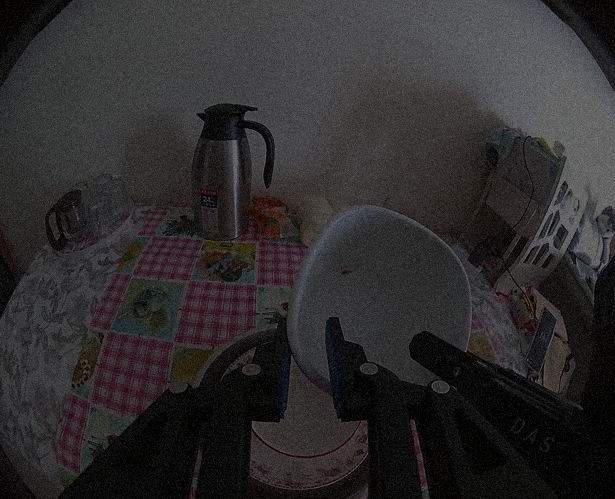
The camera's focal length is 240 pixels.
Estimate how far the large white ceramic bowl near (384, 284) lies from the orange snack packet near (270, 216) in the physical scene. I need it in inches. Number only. 14.9
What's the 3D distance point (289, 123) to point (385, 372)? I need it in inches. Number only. 22.3
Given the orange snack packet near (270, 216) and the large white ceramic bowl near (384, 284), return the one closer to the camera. large white ceramic bowl
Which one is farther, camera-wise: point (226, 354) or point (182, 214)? point (182, 214)
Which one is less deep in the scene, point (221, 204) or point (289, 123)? point (221, 204)
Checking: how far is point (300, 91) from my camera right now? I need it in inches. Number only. 18.4
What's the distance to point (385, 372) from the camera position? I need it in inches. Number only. 2.9
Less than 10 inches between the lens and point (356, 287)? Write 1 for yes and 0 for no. 1
